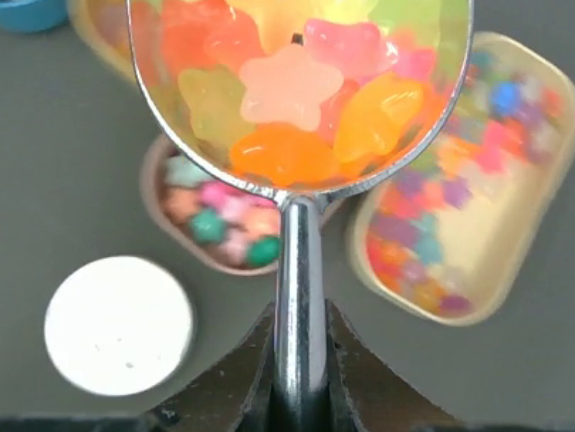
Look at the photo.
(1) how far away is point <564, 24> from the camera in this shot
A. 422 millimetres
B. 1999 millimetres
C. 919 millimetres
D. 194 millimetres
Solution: A. 422 millimetres
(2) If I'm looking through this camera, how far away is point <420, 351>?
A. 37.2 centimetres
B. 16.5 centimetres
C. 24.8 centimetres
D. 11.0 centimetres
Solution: A. 37.2 centimetres
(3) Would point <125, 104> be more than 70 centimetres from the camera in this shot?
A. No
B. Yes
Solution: A. No
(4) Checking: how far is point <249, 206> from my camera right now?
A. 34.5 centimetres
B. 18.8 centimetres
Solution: A. 34.5 centimetres
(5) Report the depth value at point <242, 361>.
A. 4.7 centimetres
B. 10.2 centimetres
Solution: B. 10.2 centimetres
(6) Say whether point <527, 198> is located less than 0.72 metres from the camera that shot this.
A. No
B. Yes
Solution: B. Yes
